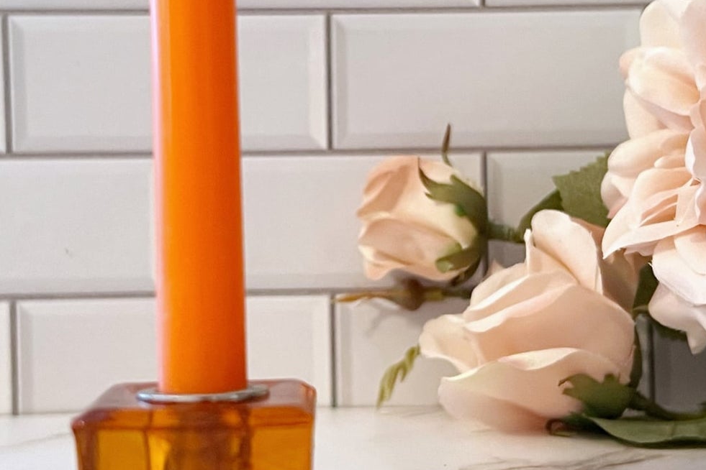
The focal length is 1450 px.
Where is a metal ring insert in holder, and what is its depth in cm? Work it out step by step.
Location: (196, 399)
Opposite edges: (137, 399), (269, 392)
Apparent size = √((269 − 137)² + (399 − 392)²) = 132 px
True size ≈ 3.4 cm
Depth = focal length × true size ÷ apparent size = 1450 × 3.4 ÷ 132 = 37.3 cm
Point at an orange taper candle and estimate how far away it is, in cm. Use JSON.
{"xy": [194, 96], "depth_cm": 36.7}
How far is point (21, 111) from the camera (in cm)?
61.4
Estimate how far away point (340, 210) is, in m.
0.62
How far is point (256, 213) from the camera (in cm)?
61.8
